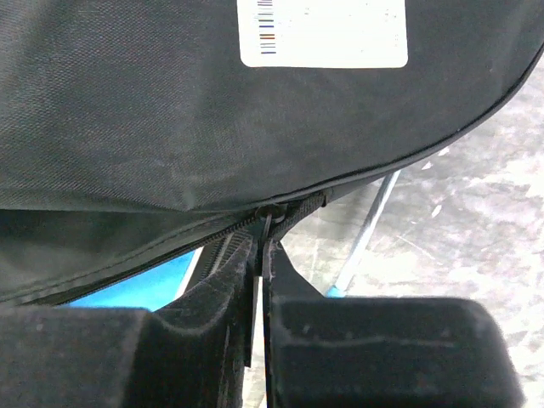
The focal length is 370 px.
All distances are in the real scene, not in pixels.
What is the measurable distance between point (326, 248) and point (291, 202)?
0.08 meters

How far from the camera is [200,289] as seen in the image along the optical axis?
92mm

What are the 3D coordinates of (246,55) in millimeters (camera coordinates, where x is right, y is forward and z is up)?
(-13, 178, 72)

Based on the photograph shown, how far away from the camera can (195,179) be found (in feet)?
0.56

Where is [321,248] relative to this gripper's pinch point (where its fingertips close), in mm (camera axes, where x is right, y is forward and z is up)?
(36, 89, -11)

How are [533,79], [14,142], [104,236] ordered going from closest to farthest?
[14,142] → [104,236] → [533,79]

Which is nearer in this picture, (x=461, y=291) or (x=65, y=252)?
(x=65, y=252)

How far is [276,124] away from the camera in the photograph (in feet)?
0.58

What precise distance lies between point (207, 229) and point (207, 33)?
0.09 meters

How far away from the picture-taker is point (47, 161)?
157mm

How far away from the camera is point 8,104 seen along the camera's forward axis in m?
0.15

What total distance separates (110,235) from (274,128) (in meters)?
0.10

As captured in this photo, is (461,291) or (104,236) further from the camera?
(461,291)

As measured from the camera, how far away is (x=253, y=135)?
17.7cm

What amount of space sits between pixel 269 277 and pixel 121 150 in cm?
10.3

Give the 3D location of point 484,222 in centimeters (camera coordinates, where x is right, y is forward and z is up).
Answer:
(14.8, 25.4, -1.3)

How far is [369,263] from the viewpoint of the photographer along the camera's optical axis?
24.6 centimetres

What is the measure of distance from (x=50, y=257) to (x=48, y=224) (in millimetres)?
17

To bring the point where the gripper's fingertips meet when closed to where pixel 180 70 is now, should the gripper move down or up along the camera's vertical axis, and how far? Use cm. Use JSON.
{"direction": "up", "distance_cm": 8.0}

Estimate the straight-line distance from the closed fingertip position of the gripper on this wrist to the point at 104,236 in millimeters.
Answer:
91

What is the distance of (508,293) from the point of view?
0.27m

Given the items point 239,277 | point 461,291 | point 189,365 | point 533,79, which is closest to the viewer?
point 189,365

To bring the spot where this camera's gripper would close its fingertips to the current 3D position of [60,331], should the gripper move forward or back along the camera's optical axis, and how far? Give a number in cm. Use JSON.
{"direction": "back", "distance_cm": 11.7}

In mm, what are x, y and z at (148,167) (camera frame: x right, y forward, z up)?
(-56, 168, 16)

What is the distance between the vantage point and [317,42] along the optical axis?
0.18 meters

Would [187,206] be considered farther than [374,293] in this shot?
No
